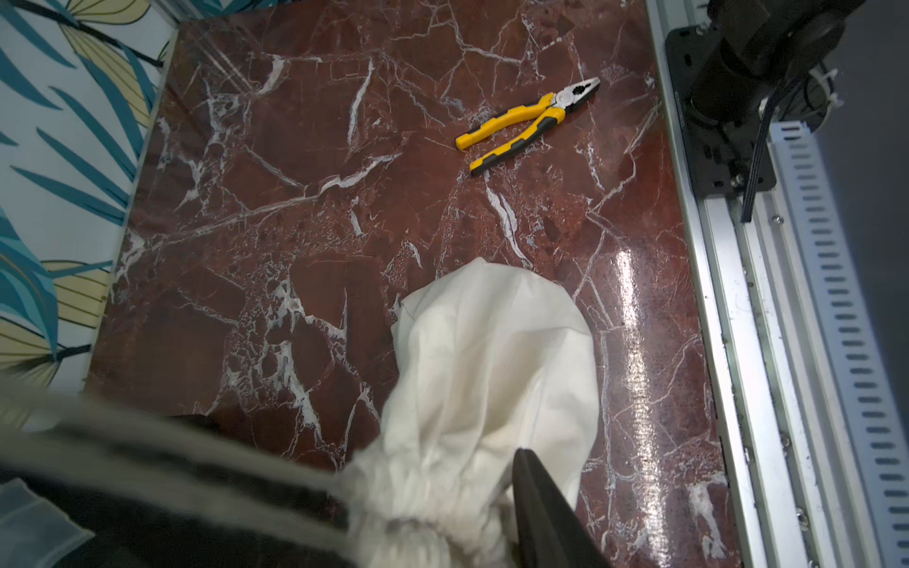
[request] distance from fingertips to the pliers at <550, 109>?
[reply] 37.5 centimetres
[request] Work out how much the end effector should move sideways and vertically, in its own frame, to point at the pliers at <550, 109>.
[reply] right by 11.1 centimetres; up by 8.9 centimetres
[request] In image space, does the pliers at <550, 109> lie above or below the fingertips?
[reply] above
